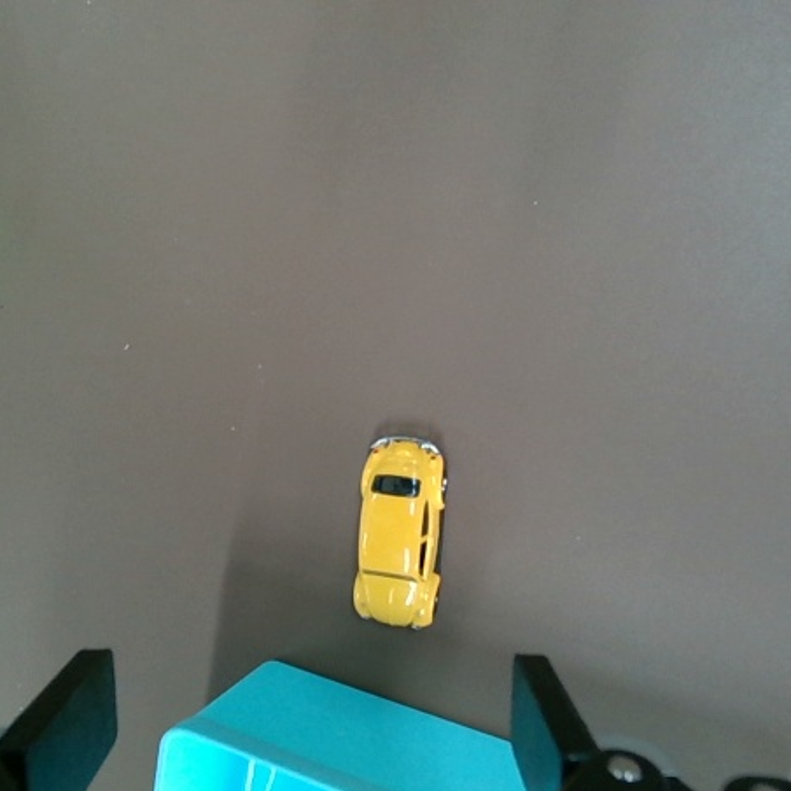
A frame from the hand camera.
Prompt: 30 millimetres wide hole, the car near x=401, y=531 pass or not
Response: no

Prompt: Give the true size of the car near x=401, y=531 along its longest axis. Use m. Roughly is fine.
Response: 0.11 metres.

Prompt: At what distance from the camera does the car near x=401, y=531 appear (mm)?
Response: It's 361 millimetres away.

